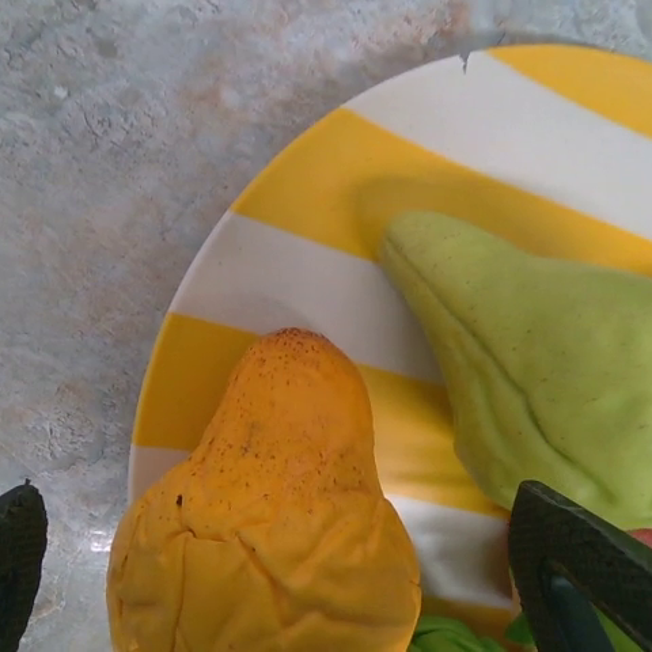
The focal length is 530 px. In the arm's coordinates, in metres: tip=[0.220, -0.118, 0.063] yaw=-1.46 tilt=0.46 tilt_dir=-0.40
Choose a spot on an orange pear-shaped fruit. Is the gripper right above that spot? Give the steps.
Orange pear-shaped fruit: pixel (272, 489)
Spot straight below the gripper: (277, 511)
Gap right in the picture ≈ -0.001 m
Gap up in the picture ≈ 0.003 m
Picture right, in the arm's axes = (cos(yaw), sin(yaw)) = (cos(-1.46), sin(-1.46)) = (0.111, -0.994)
Picture up, in the arm's axes = (-sin(yaw), cos(yaw)) = (0.994, 0.111)
Move = gap right · picture right + gap up · picture up = -0.001 · (0.111, -0.994) + 0.003 · (0.994, 0.111) = (0.003, 0.001) m
Goal = tip + move = (0.220, -0.118) + (0.003, 0.001) = (0.223, -0.117) m
Distance to move = √(0.003² + 0.001²) = 0.003 m
Lined up (within 0.02 m)? 0.003 < 0.02, so yes
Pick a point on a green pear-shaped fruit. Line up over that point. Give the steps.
Green pear-shaped fruit: pixel (571, 394)
Spot straight below the gripper: (277, 511)
Gap right in the picture ≈ 0.062 m
Gap up in the picture ≈ 0.017 m
Picture right, in the arm's axes = (cos(yaw), sin(yaw)) = (cos(-1.46), sin(-1.46)) = (0.111, -0.994)
Picture up, in the arm's axes = (-sin(yaw), cos(yaw)) = (0.994, 0.111)
Move = gap right · picture right + gap up · picture up = 0.062 · (0.111, -0.994) + 0.017 · (0.994, 0.111) = (0.024, -0.060) m
Goal = tip + move = (0.220, -0.118) + (0.024, -0.060) = (0.244, -0.178) m
Distance to move = √(0.024² + (-0.060)²) = 0.065 m
Already lined up (within 0.02 m)? 0.065 ≥ 0.02, so no
